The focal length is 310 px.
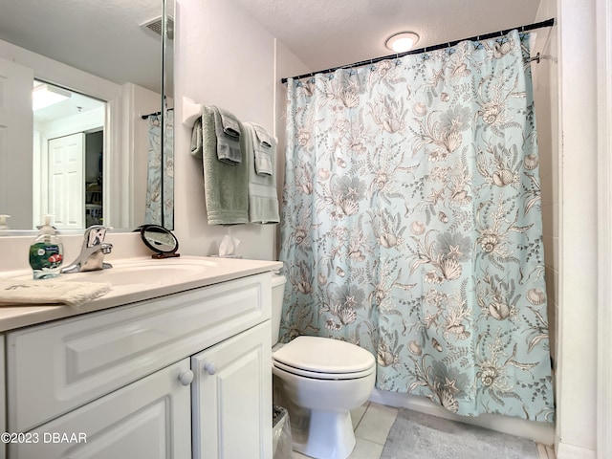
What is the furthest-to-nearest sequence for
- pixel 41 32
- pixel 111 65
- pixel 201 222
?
pixel 201 222 > pixel 111 65 > pixel 41 32

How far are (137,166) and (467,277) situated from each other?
1.54 m

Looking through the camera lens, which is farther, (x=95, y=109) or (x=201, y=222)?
(x=201, y=222)

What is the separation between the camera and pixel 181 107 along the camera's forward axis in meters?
1.37

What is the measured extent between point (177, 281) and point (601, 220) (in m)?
1.49

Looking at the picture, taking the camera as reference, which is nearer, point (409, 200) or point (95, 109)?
point (95, 109)

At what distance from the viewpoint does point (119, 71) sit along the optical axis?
3.83 ft

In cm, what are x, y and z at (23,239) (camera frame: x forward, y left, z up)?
(90, 82, -3)

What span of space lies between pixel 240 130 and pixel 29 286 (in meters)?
1.12

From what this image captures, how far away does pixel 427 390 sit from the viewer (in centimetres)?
159

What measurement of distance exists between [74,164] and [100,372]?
30.9 inches

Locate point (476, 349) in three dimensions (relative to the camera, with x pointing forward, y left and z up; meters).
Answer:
(1.50, -0.83, -0.58)

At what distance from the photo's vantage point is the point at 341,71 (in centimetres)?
181

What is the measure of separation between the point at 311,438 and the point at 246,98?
176 cm

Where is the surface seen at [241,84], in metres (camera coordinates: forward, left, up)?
(1.72, 0.36, 0.81)

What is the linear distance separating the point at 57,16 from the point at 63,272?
84 centimetres

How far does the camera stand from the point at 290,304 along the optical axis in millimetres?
1958

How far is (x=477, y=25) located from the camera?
1812 millimetres

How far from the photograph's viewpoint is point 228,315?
876 mm

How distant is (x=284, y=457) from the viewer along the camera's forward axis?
1.28 meters

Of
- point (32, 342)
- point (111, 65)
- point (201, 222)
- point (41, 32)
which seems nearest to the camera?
point (32, 342)

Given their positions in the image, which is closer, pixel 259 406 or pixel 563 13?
pixel 259 406

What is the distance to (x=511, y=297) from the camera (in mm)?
1444
